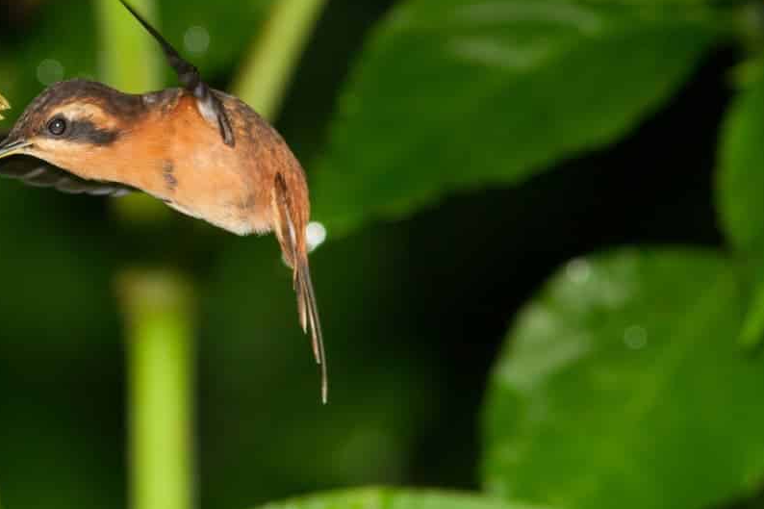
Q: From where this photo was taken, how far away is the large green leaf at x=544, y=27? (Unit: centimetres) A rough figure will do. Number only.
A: 53
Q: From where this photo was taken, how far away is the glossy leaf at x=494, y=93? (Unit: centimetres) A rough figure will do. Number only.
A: 51
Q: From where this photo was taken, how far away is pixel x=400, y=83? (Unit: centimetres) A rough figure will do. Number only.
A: 51
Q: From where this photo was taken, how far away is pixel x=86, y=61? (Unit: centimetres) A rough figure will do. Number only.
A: 57
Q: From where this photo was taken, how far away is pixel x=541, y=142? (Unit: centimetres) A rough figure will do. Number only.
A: 50
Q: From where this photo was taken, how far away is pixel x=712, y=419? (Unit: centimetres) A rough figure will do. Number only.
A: 50
